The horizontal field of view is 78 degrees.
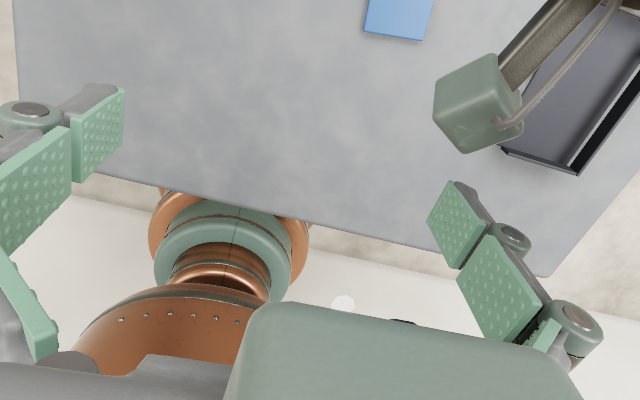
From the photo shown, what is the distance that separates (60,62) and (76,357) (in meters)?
0.427

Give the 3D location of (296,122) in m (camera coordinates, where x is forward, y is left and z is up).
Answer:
(0.428, 0.025, 0.084)

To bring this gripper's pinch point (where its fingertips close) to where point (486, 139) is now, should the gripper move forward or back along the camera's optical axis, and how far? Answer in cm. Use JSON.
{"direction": "back", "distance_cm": 3.0}

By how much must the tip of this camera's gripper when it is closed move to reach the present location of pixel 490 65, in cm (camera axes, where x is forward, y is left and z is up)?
(-3.8, -6.9, 2.9)

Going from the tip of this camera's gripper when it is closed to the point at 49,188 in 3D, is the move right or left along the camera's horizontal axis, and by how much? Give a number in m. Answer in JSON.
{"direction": "left", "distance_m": 0.066}

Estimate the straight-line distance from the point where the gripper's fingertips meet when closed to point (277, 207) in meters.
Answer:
0.317

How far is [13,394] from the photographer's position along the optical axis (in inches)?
1.59

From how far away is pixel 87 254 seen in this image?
1.183 meters

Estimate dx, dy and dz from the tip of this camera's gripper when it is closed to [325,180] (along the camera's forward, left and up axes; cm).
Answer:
(29.7, -1.8, 0.7)

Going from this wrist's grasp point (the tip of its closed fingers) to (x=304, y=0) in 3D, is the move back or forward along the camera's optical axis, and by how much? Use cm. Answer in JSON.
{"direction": "forward", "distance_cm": 19.4}

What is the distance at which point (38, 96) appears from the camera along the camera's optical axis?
401 mm

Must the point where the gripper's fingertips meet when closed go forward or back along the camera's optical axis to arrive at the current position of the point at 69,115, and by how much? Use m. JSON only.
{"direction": "back", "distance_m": 0.048}

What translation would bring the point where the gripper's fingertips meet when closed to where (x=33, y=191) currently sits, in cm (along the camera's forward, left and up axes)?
(-6.6, 6.4, -1.4)

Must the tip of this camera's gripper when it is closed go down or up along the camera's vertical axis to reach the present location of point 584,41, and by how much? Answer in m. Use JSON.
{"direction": "up", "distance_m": 0.028}

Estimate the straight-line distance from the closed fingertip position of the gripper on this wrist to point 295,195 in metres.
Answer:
0.307

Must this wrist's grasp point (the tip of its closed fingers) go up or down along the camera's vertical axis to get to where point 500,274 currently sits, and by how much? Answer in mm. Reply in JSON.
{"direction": "down", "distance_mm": 41}

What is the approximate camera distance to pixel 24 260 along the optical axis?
109.8 centimetres

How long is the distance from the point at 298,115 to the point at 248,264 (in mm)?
437

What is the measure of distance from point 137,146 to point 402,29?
0.302 meters

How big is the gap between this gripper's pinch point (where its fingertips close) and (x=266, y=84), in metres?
0.258
